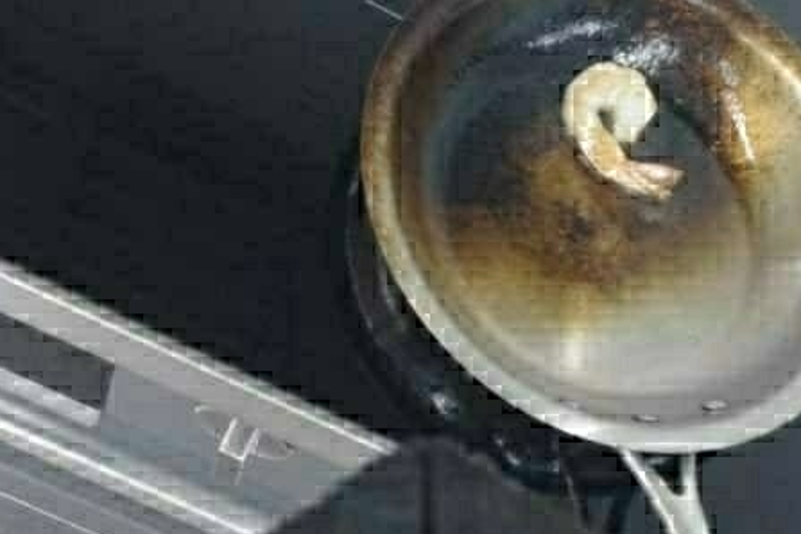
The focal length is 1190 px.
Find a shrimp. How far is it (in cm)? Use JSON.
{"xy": [610, 90], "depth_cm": 47.2}
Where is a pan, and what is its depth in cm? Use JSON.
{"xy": [620, 198], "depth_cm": 47.4}
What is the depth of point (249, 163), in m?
0.44
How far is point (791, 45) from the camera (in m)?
0.47
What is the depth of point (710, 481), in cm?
45.6
